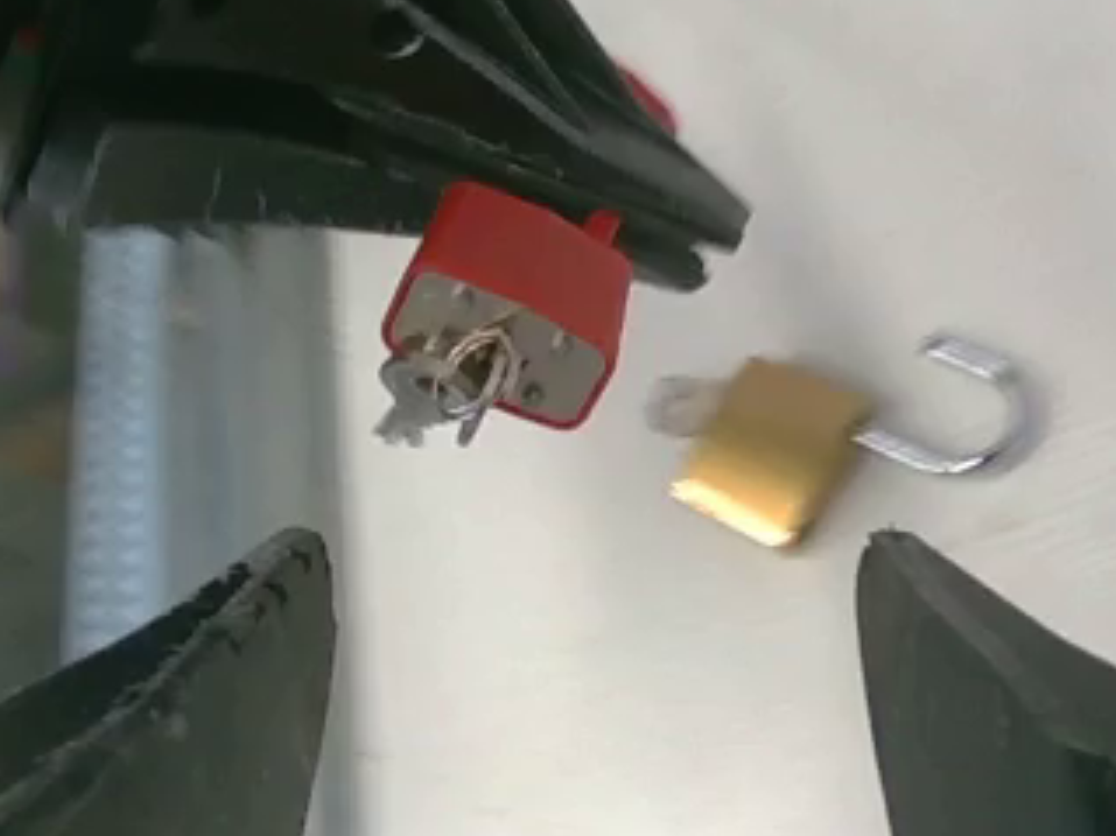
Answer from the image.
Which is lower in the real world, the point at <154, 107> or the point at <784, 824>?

the point at <784, 824>

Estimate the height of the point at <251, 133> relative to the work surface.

approximately 21.5 cm

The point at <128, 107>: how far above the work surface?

approximately 23.3 cm

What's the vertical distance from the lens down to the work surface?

approximately 34.9 cm

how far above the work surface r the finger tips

approximately 22.2 cm

